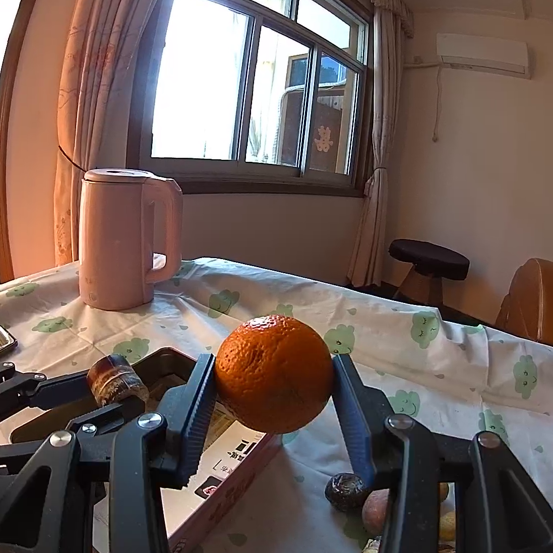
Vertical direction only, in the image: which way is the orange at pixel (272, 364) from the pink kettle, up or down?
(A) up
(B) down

(B)

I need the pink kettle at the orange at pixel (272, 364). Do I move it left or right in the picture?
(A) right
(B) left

(A)

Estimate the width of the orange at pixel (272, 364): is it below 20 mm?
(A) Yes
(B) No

(B)

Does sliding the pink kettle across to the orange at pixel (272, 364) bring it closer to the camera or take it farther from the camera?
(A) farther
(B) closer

(B)

